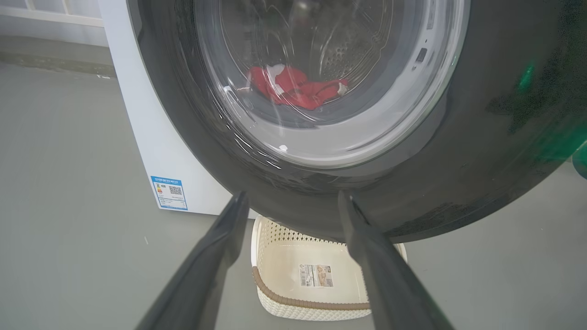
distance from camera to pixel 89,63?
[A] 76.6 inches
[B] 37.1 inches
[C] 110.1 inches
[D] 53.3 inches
B
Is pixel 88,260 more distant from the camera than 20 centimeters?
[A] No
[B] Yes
B
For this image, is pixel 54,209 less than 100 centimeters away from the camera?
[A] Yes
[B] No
A
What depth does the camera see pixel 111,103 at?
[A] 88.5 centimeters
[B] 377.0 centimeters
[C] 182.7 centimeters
A
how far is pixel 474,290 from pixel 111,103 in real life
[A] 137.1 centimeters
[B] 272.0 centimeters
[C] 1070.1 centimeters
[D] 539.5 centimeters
A
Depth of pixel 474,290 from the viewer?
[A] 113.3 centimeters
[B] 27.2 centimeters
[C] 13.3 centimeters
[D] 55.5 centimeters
D
